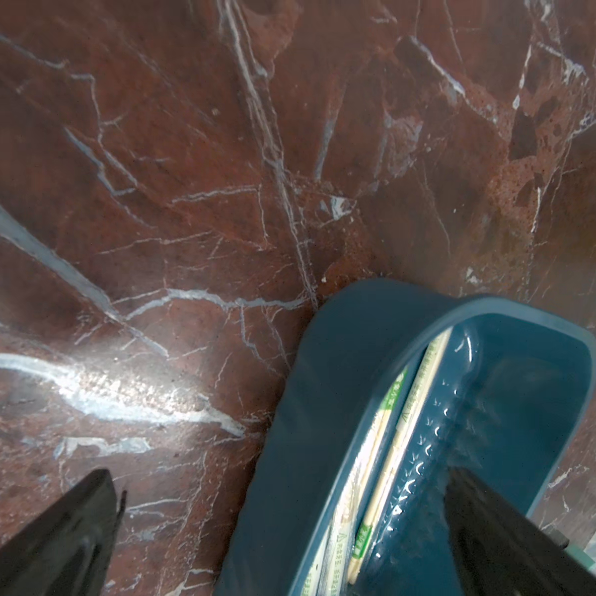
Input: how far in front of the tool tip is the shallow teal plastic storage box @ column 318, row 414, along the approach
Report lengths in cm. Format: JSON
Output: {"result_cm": 4.0}
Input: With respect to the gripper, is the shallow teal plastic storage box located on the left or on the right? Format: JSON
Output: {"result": "right"}
